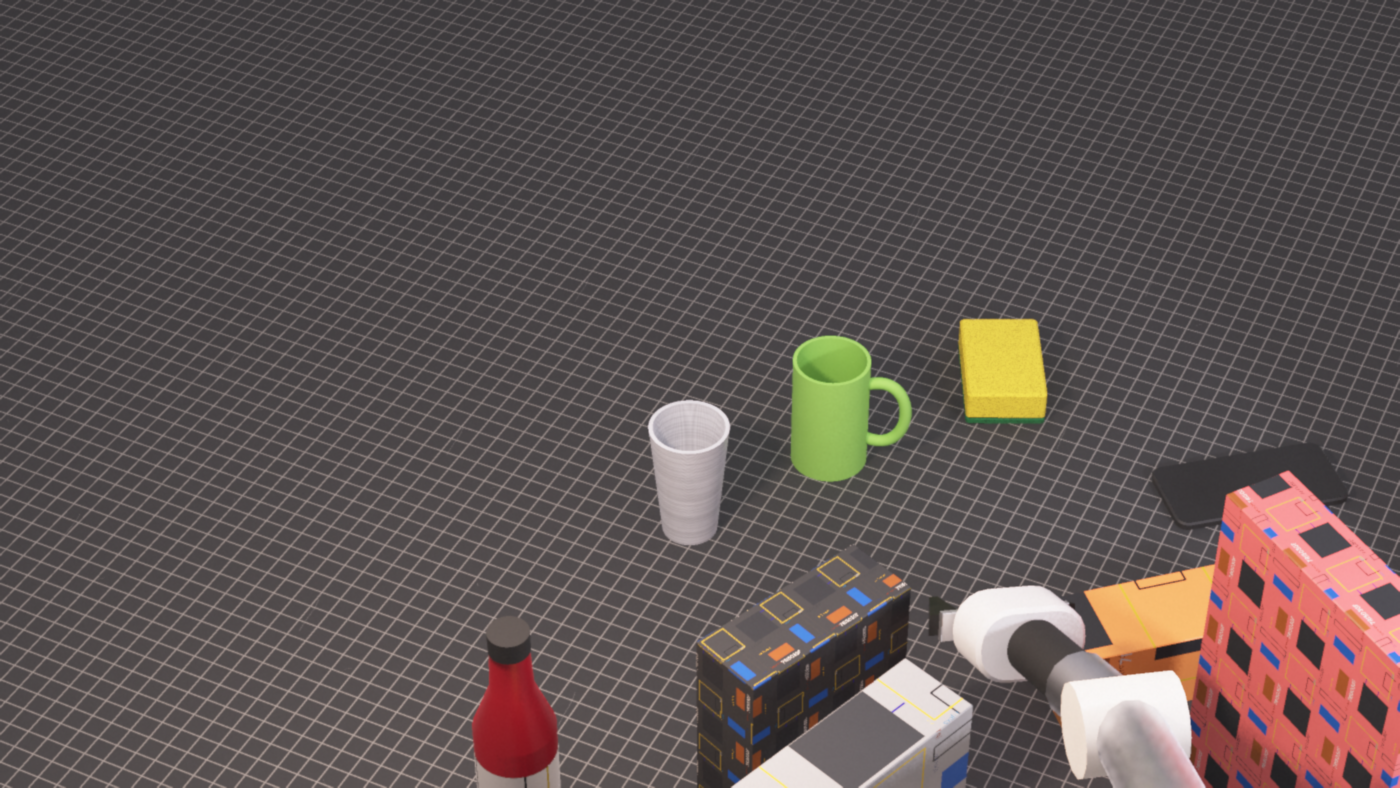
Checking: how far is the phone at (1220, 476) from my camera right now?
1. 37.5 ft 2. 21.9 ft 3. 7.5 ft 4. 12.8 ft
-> 3
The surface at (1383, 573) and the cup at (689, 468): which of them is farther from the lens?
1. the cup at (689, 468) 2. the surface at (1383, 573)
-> 1
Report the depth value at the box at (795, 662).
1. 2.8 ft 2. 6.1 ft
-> 2
